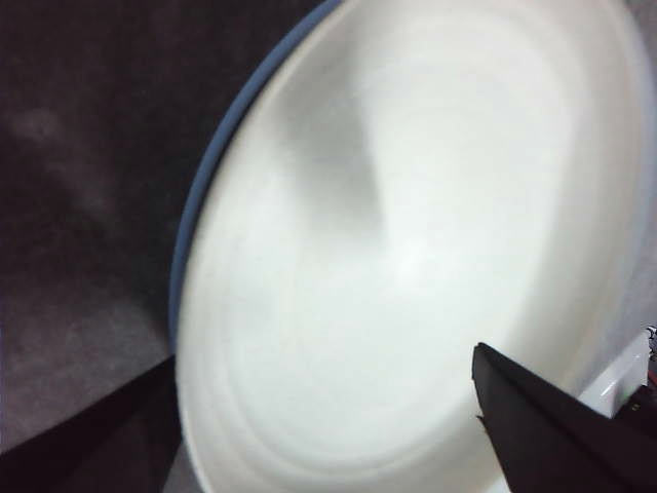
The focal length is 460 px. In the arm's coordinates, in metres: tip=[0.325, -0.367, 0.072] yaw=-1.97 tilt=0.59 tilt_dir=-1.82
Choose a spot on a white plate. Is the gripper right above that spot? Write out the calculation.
White plate: at (411, 258)
Going straight down, the gripper lands at: (287, 319)
Gap right in the image ≈ 0.054 m
Gap up in the image ≈ 0.011 m
Image right, in the arm's axes = (cos(yaw), sin(yaw)) = (cos(-1.97), sin(-1.97)) = (-0.389, -0.921)
Image up, in the arm's axes = (-sin(yaw), cos(yaw)) = (0.921, -0.389)
Move = gap right × image right + gap up × image up = 0.054 × (-0.389, -0.921) + 0.011 × (0.921, -0.389) = (-0.011, -0.054) m
Goal = tip + move = (0.325, -0.367) + (-0.011, -0.054) = (0.314, -0.421) m
Length of the move = √((-0.011)² + (-0.054)²) = 0.055 m
Lined up (within 0.02 m)? 0.055 ≥ 0.02, so no
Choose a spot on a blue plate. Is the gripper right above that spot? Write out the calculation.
Blue plate: at (199, 185)
Going straight down, the gripper lands at: (287, 319)
Gap right in the image ≈ -0.020 m
Gap up in the image ≈ 0.043 m
Image right, in the arm's axes = (cos(yaw), sin(yaw)) = (cos(-1.97), sin(-1.97)) = (-0.389, -0.921)
Image up, in the arm's axes = (-sin(yaw), cos(yaw)) = (0.921, -0.389)
Move = gap right × image right + gap up × image up = -0.020 × (-0.389, -0.921) + 0.043 × (0.921, -0.389) = (0.047, 0.002) m
Goal = tip + move = (0.325, -0.367) + (0.047, 0.002) = (0.372, -0.365) m
Length of the move = √(0.047² + 0.002²) = 0.047 m
Lined up (within 0.02 m)? 0.047 ≥ 0.02, so no
